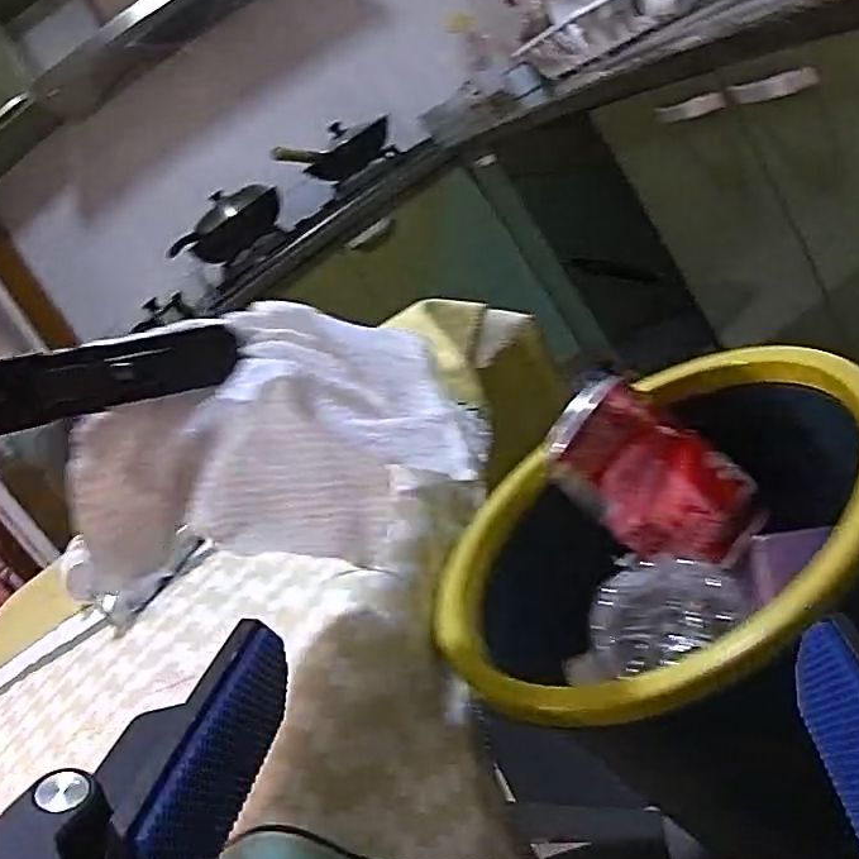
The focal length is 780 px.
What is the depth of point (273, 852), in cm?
22.0
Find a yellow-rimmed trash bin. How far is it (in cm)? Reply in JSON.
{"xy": [704, 733], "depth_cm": 28.4}
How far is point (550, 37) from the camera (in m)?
1.638
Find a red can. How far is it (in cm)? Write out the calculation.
Position in the image: (648, 475)
Endpoints: (563, 413), (740, 550)
Size in pixels = sqrt((740 - 563)^2 + (550 - 413)^2) = 224 px
True size ≈ 11.4 cm
Depth = focal length * true size / size in pixels = 780 * 11.4 / 224 = 39.7 cm
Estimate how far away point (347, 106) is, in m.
2.354
